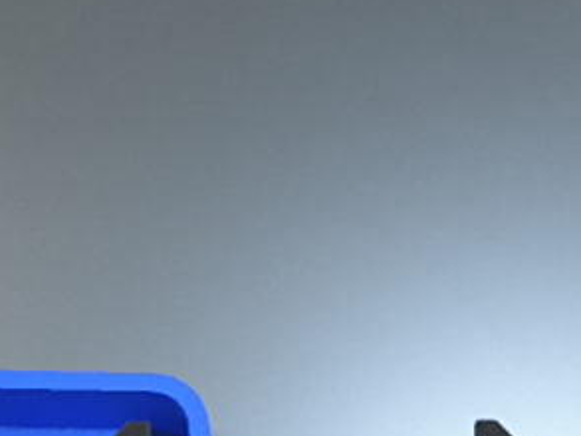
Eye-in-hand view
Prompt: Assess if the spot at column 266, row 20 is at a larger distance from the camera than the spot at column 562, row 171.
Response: Yes.

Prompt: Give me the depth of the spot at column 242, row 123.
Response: 27.5 centimeters.

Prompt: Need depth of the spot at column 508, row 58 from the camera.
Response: 30.1 centimeters.

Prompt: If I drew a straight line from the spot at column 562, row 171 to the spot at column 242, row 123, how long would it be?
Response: 11.8 centimeters.

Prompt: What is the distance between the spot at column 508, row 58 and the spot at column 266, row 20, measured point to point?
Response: 10.2 centimeters.

